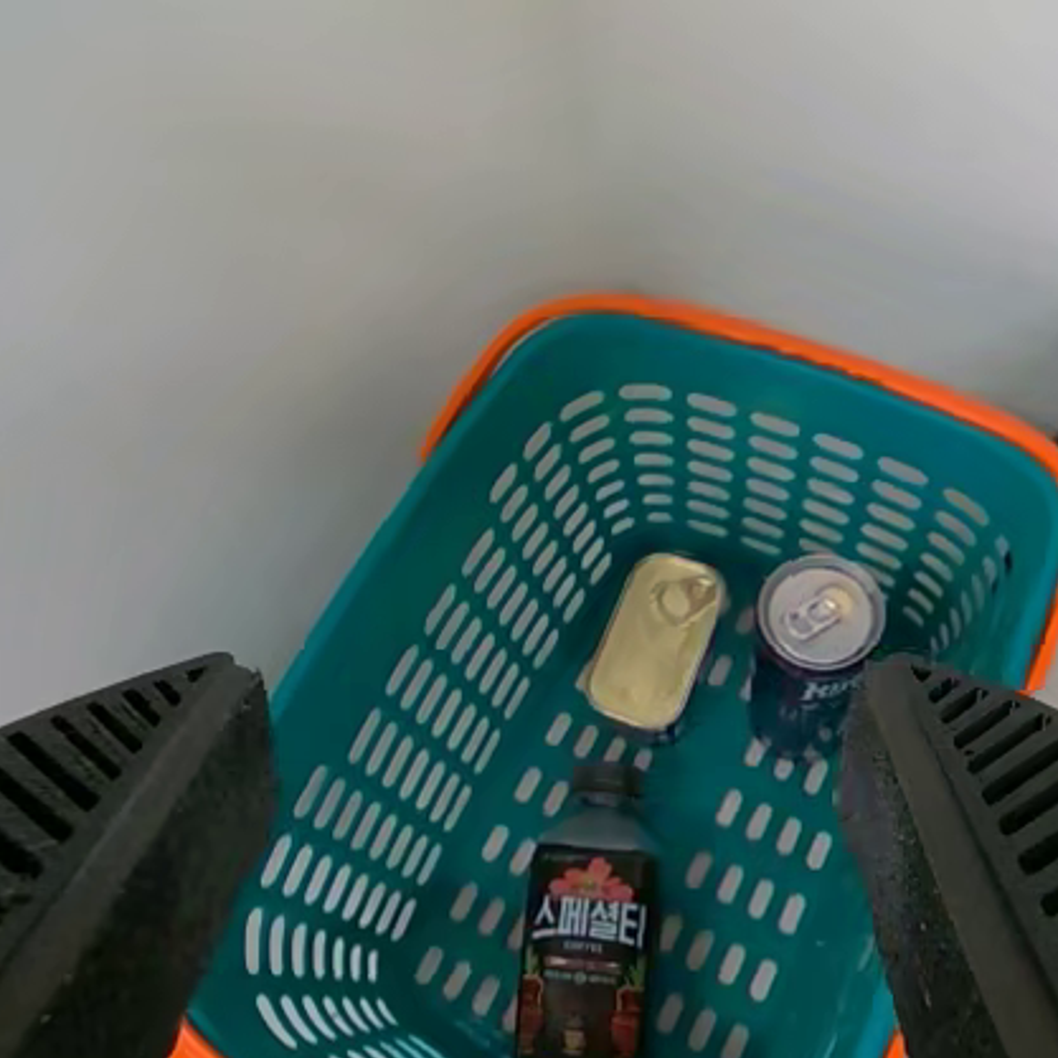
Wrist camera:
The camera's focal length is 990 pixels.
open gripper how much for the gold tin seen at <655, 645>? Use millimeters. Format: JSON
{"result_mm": 54}
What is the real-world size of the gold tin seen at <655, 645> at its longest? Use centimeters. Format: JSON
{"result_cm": 10.1}
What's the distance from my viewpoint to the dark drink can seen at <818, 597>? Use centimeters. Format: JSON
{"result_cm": 43.7}
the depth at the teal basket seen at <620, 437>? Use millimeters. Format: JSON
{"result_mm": 537}
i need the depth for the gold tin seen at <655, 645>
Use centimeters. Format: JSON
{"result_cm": 54.7}
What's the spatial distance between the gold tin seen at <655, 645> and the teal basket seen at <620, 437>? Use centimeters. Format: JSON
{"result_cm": 11.5}
